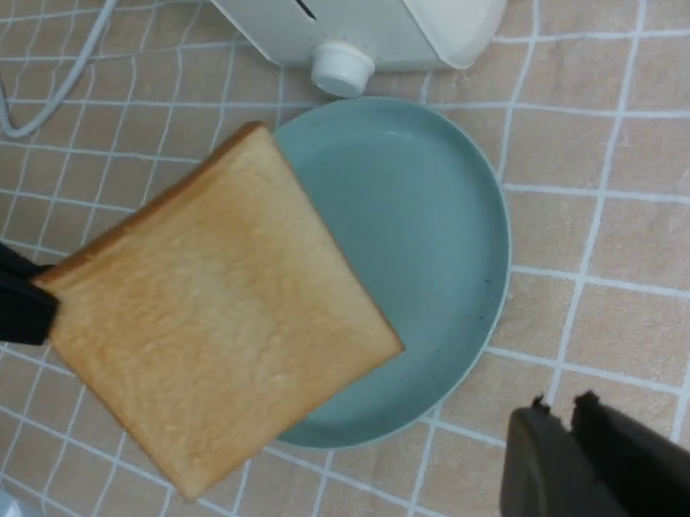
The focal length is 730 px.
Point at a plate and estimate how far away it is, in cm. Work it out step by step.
Pixel: (395, 172)
Edge pixels: (392, 98), (395, 431)
Apparent span = √((395 - 392)² + (431 - 98)²) = 333 px
Real span ≈ 17.0 cm
Depth = focal length · real span / apparent span = 730 · 17.0 / 333 = 37.3 cm
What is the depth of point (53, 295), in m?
0.274
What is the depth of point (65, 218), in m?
0.549
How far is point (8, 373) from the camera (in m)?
0.541
